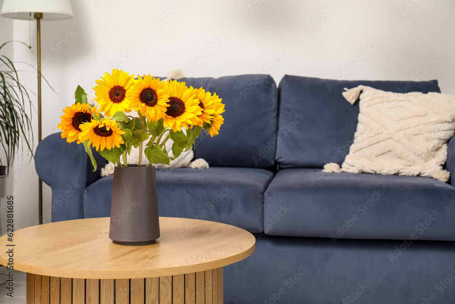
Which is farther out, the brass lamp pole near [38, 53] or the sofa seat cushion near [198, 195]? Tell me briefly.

My answer is the brass lamp pole.

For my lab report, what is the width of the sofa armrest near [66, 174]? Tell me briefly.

That'd be about 0.26 metres.

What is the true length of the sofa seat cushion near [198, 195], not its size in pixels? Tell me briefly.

0.68 metres end to end.

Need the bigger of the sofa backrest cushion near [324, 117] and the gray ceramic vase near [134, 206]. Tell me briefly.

The bigger one is the sofa backrest cushion.

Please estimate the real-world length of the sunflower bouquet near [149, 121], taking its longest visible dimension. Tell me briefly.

close to 0.45 metres

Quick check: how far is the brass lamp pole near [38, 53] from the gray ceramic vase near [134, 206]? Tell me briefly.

Best guess: 1.77 metres.

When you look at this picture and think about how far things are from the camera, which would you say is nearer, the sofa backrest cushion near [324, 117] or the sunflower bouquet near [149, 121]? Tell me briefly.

The sunflower bouquet, by the look of it.

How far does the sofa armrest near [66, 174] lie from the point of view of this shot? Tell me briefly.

About 2.44 metres from the camera.

